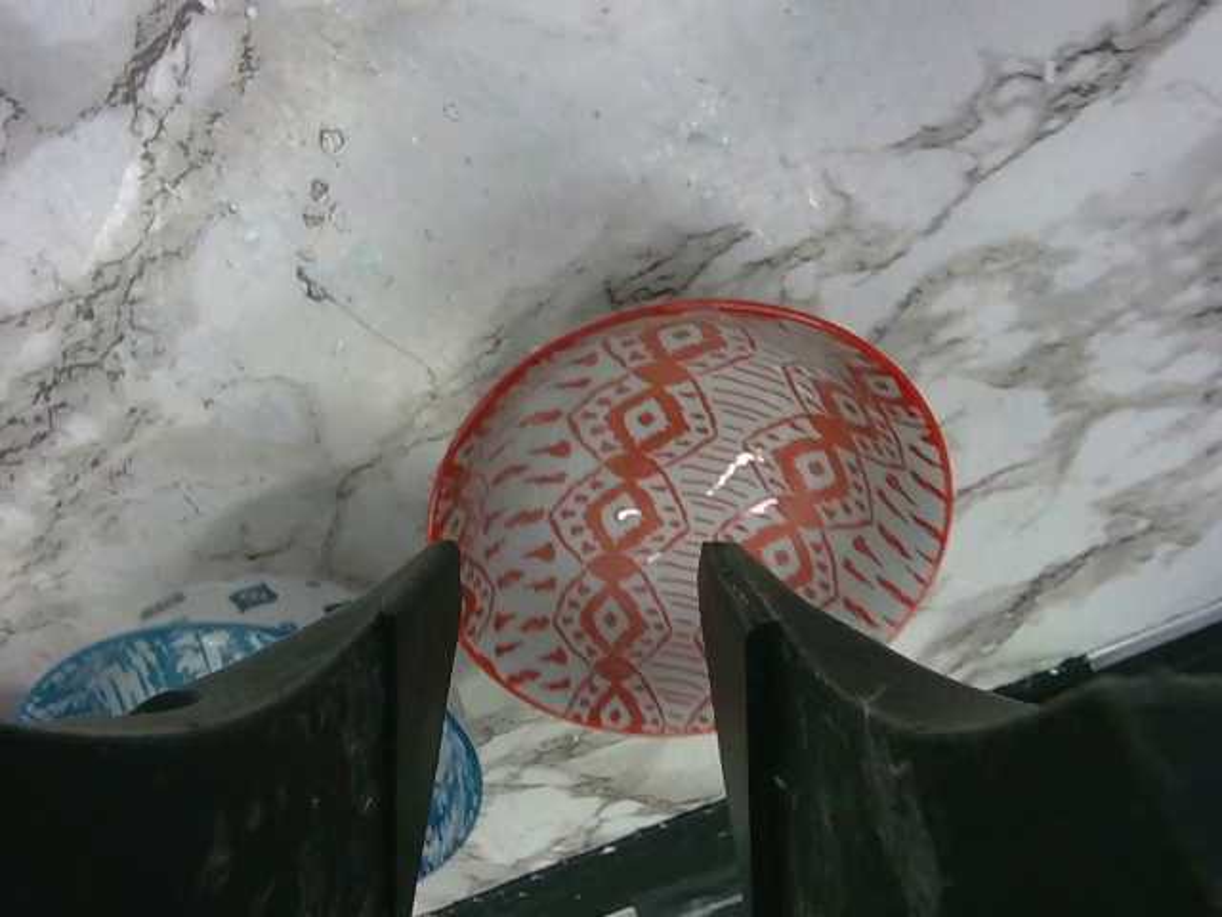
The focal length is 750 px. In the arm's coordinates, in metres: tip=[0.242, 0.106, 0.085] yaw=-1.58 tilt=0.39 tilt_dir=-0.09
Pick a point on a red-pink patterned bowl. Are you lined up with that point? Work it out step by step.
Red-pink patterned bowl: at (669, 428)
Where the gripper would land: (577, 427)
Error right in the picture ≈ 0.026 m
Error up in the picture ≈ -0.004 m
Picture right, in the arm's axes = (cos(yaw), sin(yaw)) = (cos(-1.58), sin(-1.58)) = (-0.009, -1.000)
Picture up, in the arm's axes = (-sin(yaw), cos(yaw)) = (1.000, -0.009)
Move = error right × picture right + error up × picture up = 0.026 × (-0.009, -1.000) + (-0.004) × (1.000, -0.009) = (-0.004, -0.026) m
New position = tip + move = (0.242, 0.106) + (-0.004, -0.026) = (0.238, 0.080) m
Distance to move = √((-0.004)² + (-0.026)²) = 0.026 m
Lined up (within 0.02 m)? 0.026 ≥ 0.02, so no
